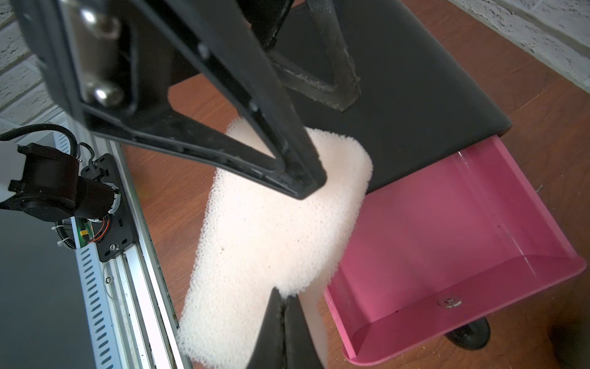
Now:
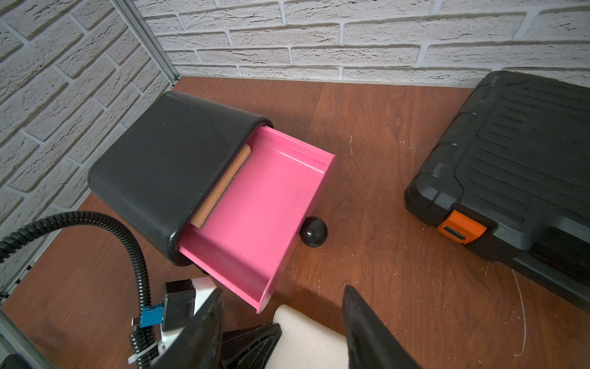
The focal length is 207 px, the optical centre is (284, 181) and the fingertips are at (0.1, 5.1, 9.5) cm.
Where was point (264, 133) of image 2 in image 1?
[485, 147]
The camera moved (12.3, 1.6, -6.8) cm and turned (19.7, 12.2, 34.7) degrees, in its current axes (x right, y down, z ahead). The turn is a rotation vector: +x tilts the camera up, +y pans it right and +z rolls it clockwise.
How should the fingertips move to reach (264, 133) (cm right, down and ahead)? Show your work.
Same point in image 1: (485, 147)
Lens distortion: small
Without the rotation = (485, 147) rotated by (-19.7, -12.2, -34.7) degrees = (381, 139)
Parallax in x = 381 - 264 = 117 px
Pixels from centre = 381 - 284 = 97 px
Depth = (focal length · move right - pixels from centre · move ahead) / parallax = (207 · 12.3 - 97 · (-6.8)) / 117 = (2546.1 - (-659.6)) / 117 = 3205.7 / 117 = 27.4 cm
Right of the camera ≈ -2.6 cm
Down from the camera ≈ -5.9 cm
From the fingertips = (right, down, depth) - fingertips = (-2.6, -5.9, 27.4) - (0.1, 5.1, 9.5) = (-2.7, -11.0, 17.9) cm
Between the fingers? no
